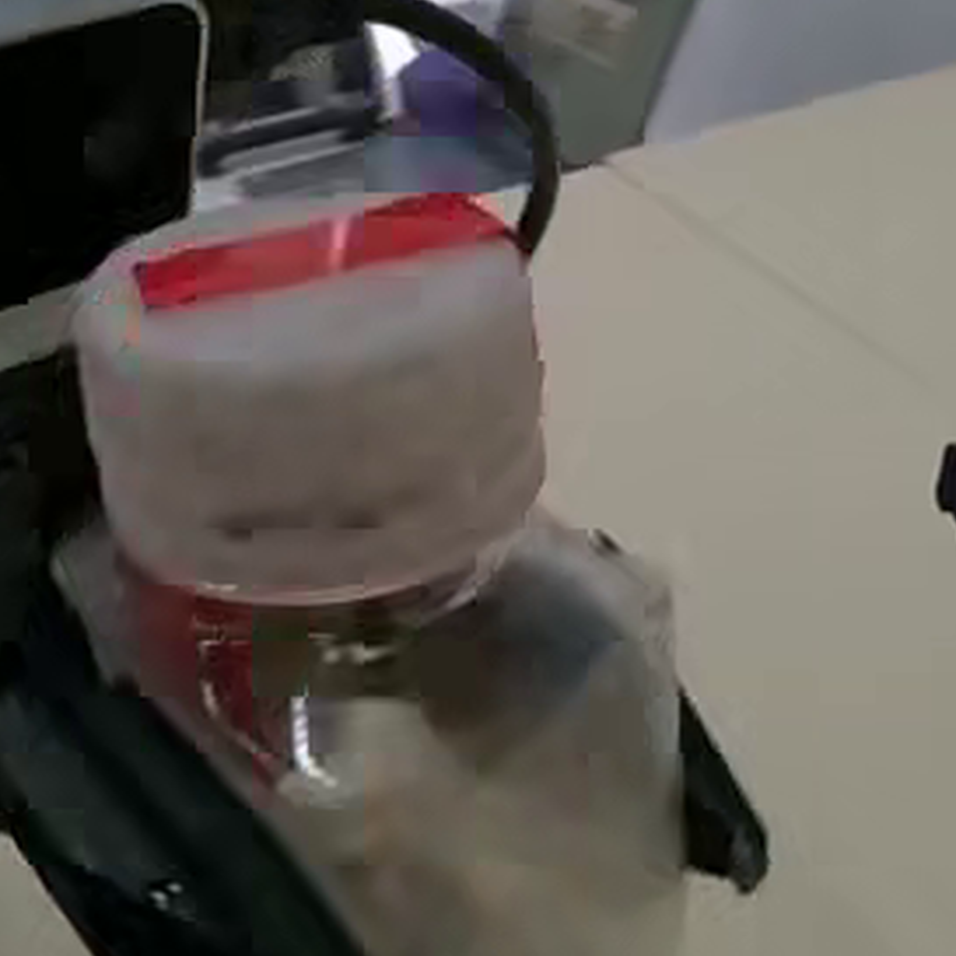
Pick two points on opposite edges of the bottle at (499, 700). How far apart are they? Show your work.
True span ≈ 4.7 cm
Endpoints: (171, 713), (679, 693)
Span in the image = √((679 − 171)² + (713 − 693)²) = 508 px
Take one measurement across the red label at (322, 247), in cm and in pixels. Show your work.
True span ≈ 3.1 cm
Endpoints: (141, 287), (490, 211)
Span in the image = √((490 − 141)² + (287 − 211)²) = 357 px
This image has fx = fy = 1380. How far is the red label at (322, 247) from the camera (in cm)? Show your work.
Distance = focal length × true span ÷ span in the image = 1380 × 3.1 ÷ 357 = 12.0 cm
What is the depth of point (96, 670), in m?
0.137
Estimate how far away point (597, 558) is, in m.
0.129
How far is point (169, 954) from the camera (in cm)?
11.7
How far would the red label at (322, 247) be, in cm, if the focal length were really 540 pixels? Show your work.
Distance = focal length × true span ÷ span in the image = 540 × 3.1 ÷ 357 = 4.7 cm
